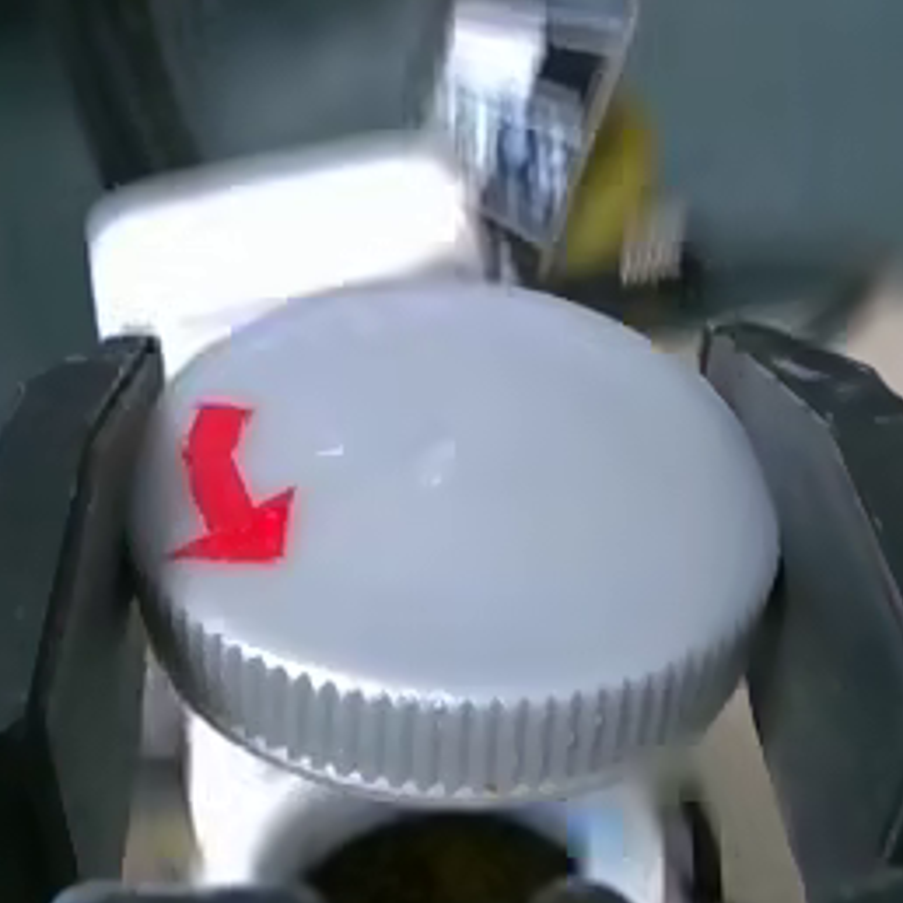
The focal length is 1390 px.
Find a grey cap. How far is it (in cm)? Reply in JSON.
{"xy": [456, 533], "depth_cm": 10.5}
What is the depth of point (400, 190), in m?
0.176
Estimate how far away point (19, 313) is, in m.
1.301
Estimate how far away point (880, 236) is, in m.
1.281
